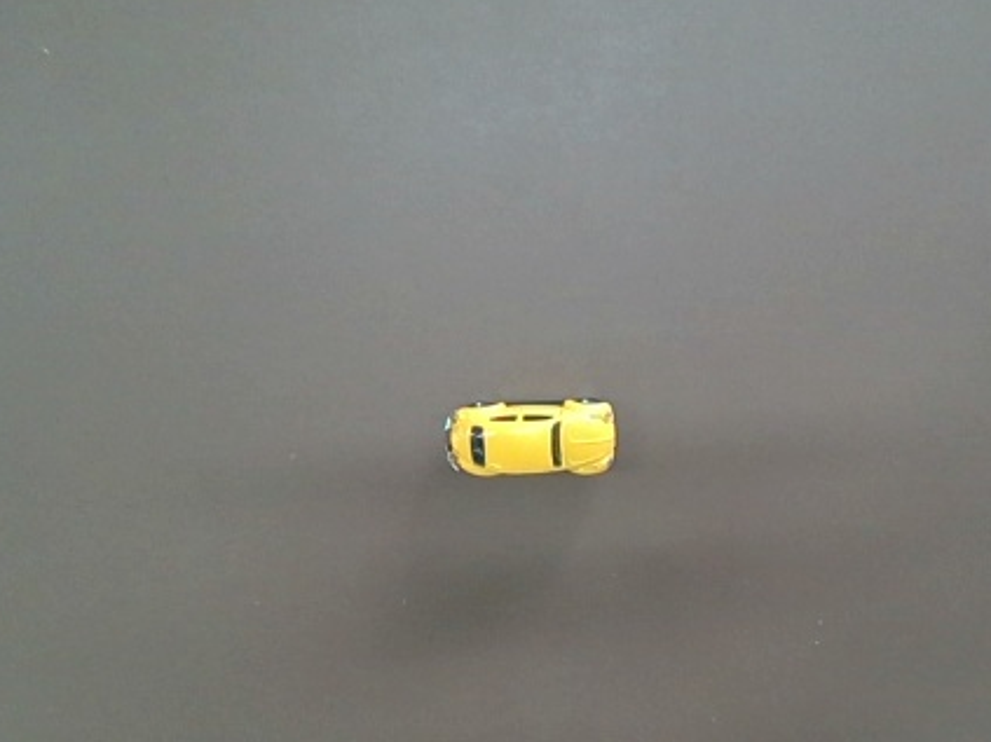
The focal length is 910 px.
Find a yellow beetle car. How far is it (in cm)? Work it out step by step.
Location: (540, 436)
Endpoints: (446, 439), (615, 435)
Size in pixels = √((615 − 446)² + (439 − 435)²) = 169 px
True size ≈ 10.8 cm
Depth = focal length × true size ÷ size in pixels = 910 × 10.8 ÷ 169 = 58.2 cm
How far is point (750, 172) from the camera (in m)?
0.56
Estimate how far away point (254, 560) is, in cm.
62.6
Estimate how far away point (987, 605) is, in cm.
63.1
